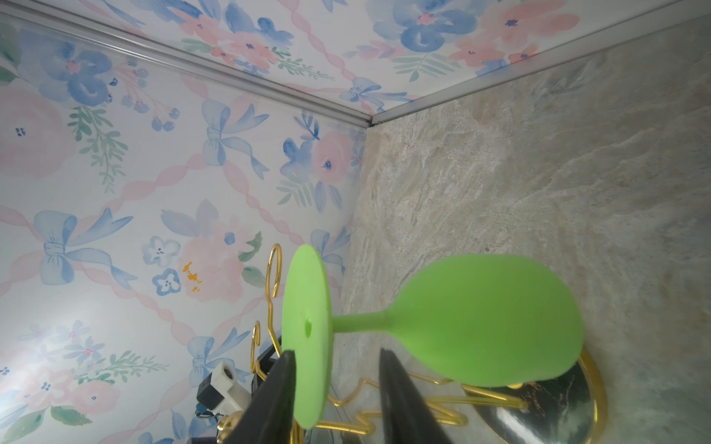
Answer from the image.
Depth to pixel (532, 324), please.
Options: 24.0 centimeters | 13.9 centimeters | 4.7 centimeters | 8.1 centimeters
13.9 centimeters
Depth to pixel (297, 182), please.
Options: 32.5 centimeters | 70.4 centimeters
70.4 centimeters
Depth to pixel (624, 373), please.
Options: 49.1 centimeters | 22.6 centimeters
22.6 centimeters
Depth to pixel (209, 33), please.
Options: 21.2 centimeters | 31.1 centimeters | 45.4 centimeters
45.4 centimeters
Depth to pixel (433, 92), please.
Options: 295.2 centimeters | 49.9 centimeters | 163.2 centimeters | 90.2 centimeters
49.9 centimeters
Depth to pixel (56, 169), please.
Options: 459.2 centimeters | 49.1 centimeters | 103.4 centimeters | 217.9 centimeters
49.1 centimeters
